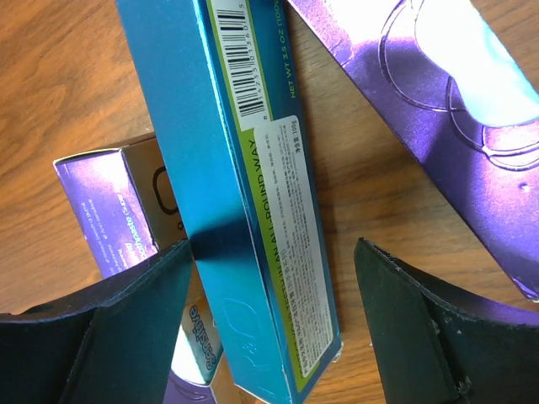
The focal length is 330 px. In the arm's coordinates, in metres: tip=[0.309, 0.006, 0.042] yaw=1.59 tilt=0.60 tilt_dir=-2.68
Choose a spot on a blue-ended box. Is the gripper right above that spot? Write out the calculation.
Blue-ended box: at (214, 63)
Where the gripper would land: (273, 247)
Offset right in the picture: about -0.012 m
Offset up in the picture: about 0.075 m
Picture right, in the arm's axes = (cos(yaw), sin(yaw)) = (cos(1.59), sin(1.59)) = (-0.019, 1.000)
Picture up, in the arm's axes = (-sin(yaw), cos(yaw)) = (-1.000, -0.019)
Move = offset right * picture right + offset up * picture up = -0.012 * (-0.019, 1.000) + 0.075 * (-1.000, -0.019) = (-0.075, -0.013) m
New position = tip + move = (0.309, 0.006) + (-0.075, -0.013) = (0.234, -0.007) m
Length of the move = sqrt((-0.075)^2 + (-0.013)^2) = 0.076 m
Lined up (within 0.02 m)? 0.076 >= 0.02, so no
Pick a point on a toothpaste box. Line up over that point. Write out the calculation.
Toothpaste box: at (427, 62)
Where the gripper would land: (273, 247)
Offset right in the picture: about 0.051 m
Offset up in the picture: about 0.075 m
Picture right, in the arm's axes = (cos(yaw), sin(yaw)) = (cos(1.59), sin(1.59)) = (-0.019, 1.000)
Picture up, in the arm's axes = (-sin(yaw), cos(yaw)) = (-1.000, -0.019)
Move = offset right * picture right + offset up * picture up = 0.051 * (-0.019, 1.000) + 0.075 * (-1.000, -0.019) = (-0.076, 0.050) m
New position = tip + move = (0.309, 0.006) + (-0.076, 0.050) = (0.233, 0.056) m
Length of the move = sqrt((-0.076)^2 + 0.050^2) = 0.091 m
Lined up already (within 0.02 m)? 0.091 >= 0.02, so no
